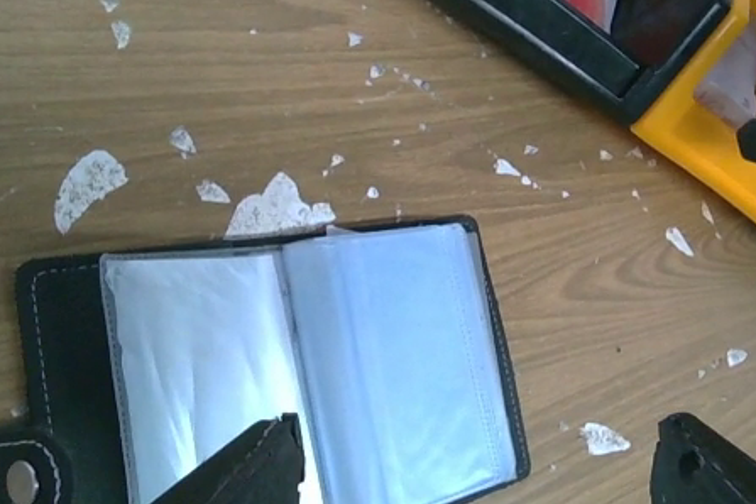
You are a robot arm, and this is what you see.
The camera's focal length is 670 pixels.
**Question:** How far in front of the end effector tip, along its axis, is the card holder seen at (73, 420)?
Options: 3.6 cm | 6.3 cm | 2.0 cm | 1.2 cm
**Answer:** 6.3 cm

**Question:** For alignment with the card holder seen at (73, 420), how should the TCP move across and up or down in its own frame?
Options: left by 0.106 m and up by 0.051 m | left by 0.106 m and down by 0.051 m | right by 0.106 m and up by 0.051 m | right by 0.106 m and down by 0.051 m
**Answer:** left by 0.106 m and down by 0.051 m

